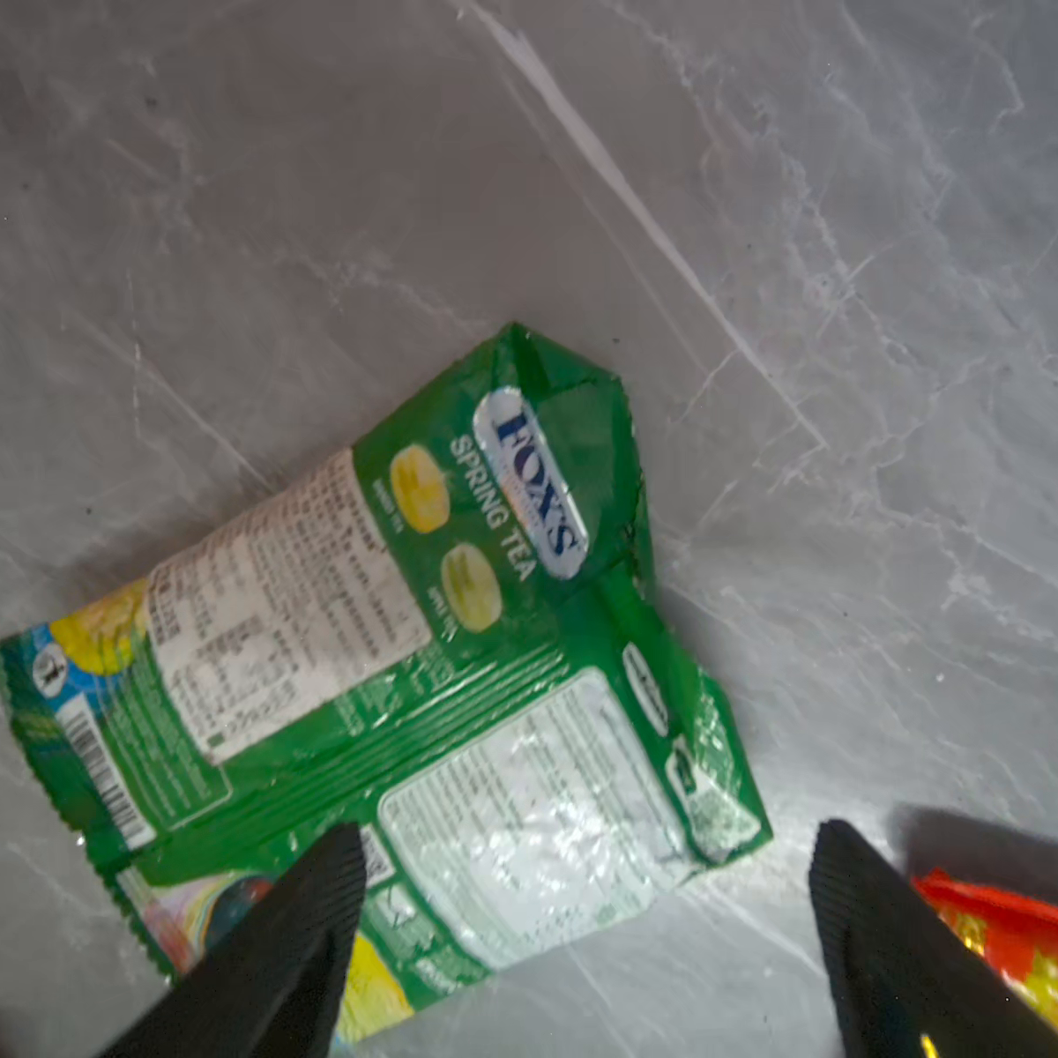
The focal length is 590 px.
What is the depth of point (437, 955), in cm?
14.1
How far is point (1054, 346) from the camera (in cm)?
14.7
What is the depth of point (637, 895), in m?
0.140
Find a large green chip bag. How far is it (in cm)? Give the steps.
Position in the image: (402, 659)
Edge pixels: (115, 899), (652, 575)
Apparent size = √((652 - 115)² + (899 - 575)²) = 627 px
True size ≈ 15.5 cm
Depth = focal length · true size / apparent size = 590 · 15.5 / 627 = 14.6 cm
